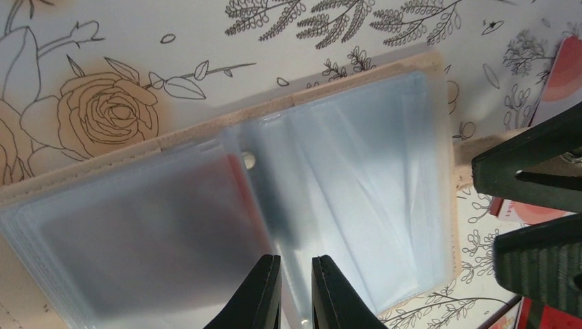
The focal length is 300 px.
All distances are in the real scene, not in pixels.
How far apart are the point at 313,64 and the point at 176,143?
51mm

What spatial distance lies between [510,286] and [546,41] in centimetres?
10.8

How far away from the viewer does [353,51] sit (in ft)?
0.331

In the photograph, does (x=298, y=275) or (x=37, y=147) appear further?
(x=298, y=275)

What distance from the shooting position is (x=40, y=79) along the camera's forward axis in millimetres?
78

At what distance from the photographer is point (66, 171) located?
3.35 inches

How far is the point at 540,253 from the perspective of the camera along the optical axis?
71 mm

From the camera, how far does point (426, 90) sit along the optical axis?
113 millimetres

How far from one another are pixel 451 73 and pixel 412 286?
0.313ft

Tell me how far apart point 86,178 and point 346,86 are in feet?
0.284

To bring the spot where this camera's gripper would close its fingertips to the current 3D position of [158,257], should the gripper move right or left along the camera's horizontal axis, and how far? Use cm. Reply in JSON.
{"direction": "left", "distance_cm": 4.6}

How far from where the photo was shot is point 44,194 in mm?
84

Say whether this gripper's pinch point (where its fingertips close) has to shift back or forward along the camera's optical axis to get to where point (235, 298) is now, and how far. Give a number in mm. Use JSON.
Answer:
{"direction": "back", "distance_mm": 30}

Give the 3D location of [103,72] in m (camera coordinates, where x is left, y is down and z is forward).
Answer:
(0.053, -0.025, 0.082)

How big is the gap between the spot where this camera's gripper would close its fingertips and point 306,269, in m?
0.023

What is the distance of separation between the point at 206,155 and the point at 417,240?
0.097 meters

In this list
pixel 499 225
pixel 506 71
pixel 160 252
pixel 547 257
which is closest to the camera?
pixel 547 257

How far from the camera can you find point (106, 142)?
8.6 centimetres

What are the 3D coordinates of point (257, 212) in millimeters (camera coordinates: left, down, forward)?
(12, 17, 104)

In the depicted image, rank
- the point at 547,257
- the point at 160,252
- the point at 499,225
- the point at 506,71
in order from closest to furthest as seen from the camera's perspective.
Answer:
1. the point at 547,257
2. the point at 160,252
3. the point at 506,71
4. the point at 499,225

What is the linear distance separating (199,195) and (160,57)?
43 millimetres

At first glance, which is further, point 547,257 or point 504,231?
point 504,231

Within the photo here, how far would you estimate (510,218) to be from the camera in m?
0.145

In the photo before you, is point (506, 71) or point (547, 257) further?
point (506, 71)

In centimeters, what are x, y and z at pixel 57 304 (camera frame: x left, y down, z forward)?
(7.3, 4.4, 9.2)

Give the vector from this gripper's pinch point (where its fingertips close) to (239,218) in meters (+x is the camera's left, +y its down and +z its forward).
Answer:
(0.020, -0.015, 0.007)

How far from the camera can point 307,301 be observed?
12.1 centimetres
